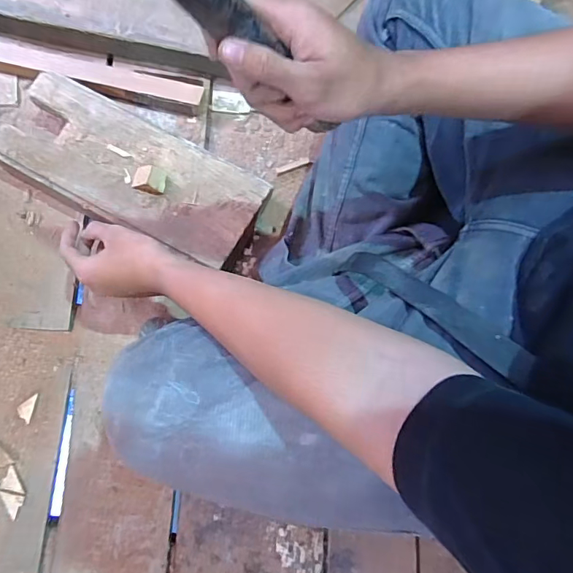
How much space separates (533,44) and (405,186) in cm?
22.8

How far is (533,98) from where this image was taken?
0.327m

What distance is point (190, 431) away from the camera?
0.322 m

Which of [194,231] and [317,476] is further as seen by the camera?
[194,231]

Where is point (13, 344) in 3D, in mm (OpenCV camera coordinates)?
(-358, 77, 541)

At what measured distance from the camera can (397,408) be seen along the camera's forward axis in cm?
23.6

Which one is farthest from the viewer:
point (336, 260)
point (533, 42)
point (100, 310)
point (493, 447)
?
point (100, 310)

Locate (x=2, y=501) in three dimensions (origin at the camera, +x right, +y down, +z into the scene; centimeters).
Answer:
(-33.9, 25.7, 49.0)

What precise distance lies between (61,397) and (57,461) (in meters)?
0.077

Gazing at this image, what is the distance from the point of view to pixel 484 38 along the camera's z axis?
1.535ft

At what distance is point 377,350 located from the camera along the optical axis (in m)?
0.269

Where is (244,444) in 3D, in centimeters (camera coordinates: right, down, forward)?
(-3.3, 11.5, 32.3)

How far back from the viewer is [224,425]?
32.3cm

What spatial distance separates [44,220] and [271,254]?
31.9 cm

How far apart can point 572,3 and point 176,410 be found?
917mm

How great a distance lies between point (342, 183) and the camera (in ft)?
1.776

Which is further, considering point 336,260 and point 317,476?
point 336,260

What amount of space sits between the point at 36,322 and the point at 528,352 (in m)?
0.537

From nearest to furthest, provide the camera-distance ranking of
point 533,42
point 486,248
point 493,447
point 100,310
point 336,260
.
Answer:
point 493,447
point 533,42
point 486,248
point 336,260
point 100,310

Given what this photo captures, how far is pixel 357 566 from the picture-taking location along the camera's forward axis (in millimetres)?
544

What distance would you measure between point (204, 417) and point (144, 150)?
37.8 centimetres

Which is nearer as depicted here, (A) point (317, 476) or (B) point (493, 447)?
(B) point (493, 447)

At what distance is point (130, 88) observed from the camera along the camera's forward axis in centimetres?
61.3
